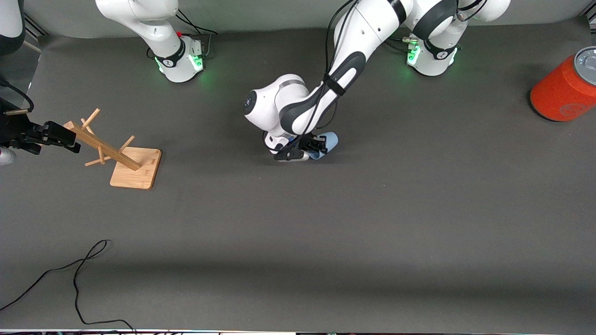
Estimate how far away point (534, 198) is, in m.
1.033
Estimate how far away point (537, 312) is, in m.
0.912
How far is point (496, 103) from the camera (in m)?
1.171
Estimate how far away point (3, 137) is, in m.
0.535
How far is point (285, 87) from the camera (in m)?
0.772
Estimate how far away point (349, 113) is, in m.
1.185
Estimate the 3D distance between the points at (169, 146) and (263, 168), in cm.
37.7
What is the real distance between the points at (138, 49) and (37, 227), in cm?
80.9
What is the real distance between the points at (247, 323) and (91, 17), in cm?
138.7
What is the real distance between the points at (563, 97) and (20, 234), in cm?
195.4
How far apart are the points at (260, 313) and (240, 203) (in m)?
0.365
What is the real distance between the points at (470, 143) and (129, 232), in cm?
126.2
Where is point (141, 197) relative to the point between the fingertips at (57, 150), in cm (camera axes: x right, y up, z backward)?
-3.4, -14.8, -42.6
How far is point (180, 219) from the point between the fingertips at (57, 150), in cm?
46.2
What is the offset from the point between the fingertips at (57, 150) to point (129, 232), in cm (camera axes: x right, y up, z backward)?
-5.5, -26.3, -38.3
